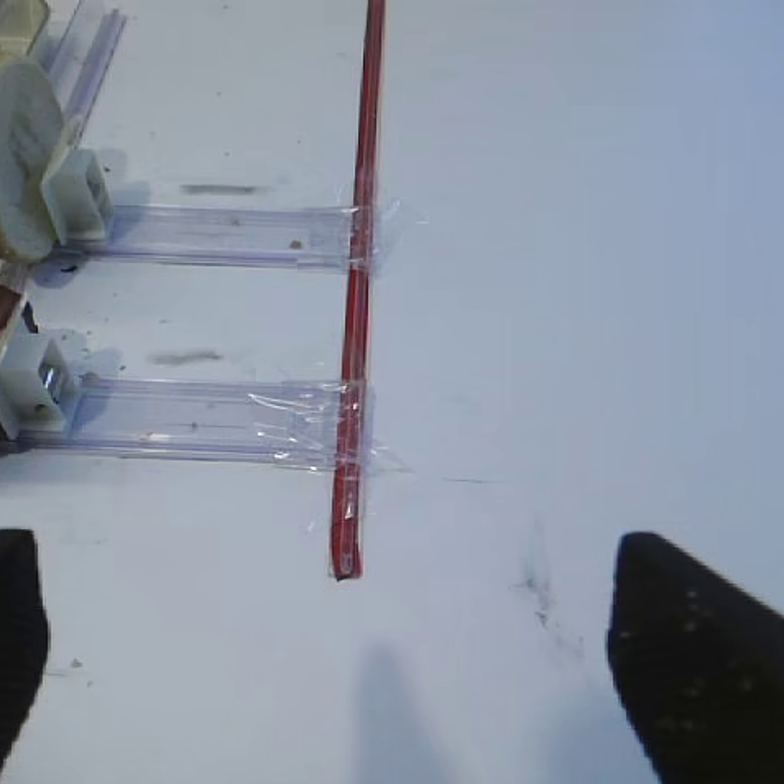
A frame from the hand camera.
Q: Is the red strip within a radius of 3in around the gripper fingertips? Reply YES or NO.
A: NO
